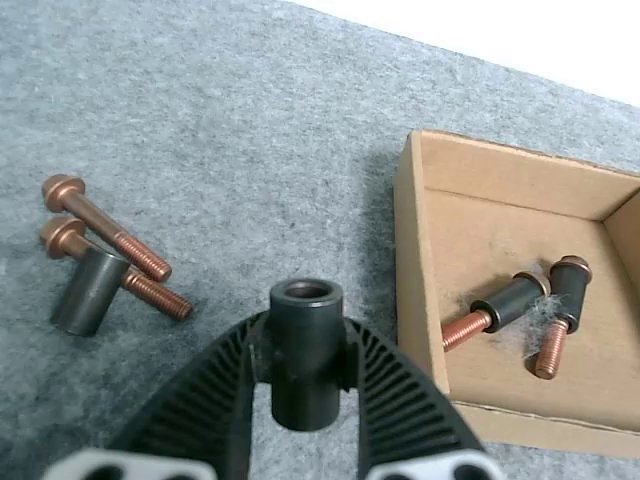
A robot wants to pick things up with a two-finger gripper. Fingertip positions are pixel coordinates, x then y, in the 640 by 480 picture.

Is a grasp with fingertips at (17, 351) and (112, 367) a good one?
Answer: No

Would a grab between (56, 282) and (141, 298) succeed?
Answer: Yes

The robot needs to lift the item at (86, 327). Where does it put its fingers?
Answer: [[44, 286], [140, 314]]

